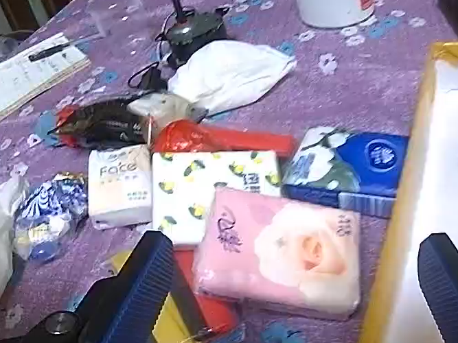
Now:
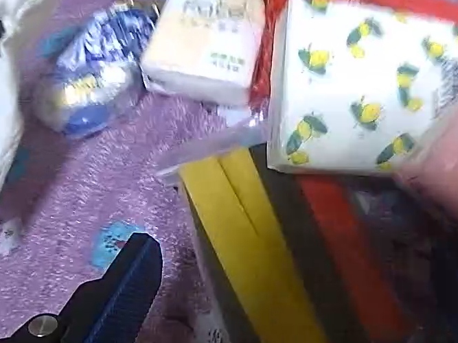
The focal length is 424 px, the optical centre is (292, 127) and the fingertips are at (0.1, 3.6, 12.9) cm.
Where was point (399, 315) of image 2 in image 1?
[229, 316]
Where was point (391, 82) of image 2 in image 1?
[210, 192]
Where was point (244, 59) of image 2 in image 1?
[147, 191]
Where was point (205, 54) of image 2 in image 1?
[123, 195]
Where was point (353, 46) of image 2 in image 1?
[187, 176]
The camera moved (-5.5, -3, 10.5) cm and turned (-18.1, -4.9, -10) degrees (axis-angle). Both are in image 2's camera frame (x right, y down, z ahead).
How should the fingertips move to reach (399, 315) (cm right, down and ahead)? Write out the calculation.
In image 1: (229, 316)
Lens distortion: large, but it mostly cancels out here
Corrected for the turn = (229, 316) rotated by (18.1, 4.9, 10) degrees = (251, 161)
Parallax in y = 161 - 315 = -154 px
Pixels from centre = 161 - 127 = 34 px
Depth = (focal length × move down - pixels from centre × move ahead) / parallax = (424 × (-3) - 34 × 10.5) / (-154) = (-1272 - 357) / (-154) = -1629 / (-154) = 10.6 cm
Right of the camera ≈ 3.0 cm
Down from the camera ≈ 5.2 cm
From the fingertips = (right, down, depth) - fingertips = (3.0, 5.2, 10.6) - (0.1, 3.6, 12.9) = (2.9, 1.6, -2.3) cm
Would closing now pinch that exact spot? maybe
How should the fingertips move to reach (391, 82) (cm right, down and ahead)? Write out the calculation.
In image 1: (210, 192)
Lens distortion: small
Corrected for the turn = (210, 192) rotated by (18.1, 4.9, 10) degrees = (249, 45)
Parallax in x = 249 - 391 = -142 px
Pixels from centre = 249 - 292 = -43 px
Depth = (focal length × move right - pixels from centre × move ahead) / parallax = (424 × (-5.5) - (-43) × 10.5) / (-142) = (-2332 - (-451.5)) / (-142) = -1880.5 / (-142) = 13.2 cm
Right of the camera = (x - centre x) × depth / focal length = (391 - 292) × 13.2 / 424 = 3.1 cm
Down from the camera = (y - centre y) × depth / focal length = (82 - 127) × 13.2 / 424 = -1.4 cm
From the fingertips = (right, down, depth) - fingertips = (3.1, -1.4, 13.2) - (0.1, 3.6, 12.9) = (3.0, -5.0, 0.3) cm
Would closing now pinch that exact spot? no
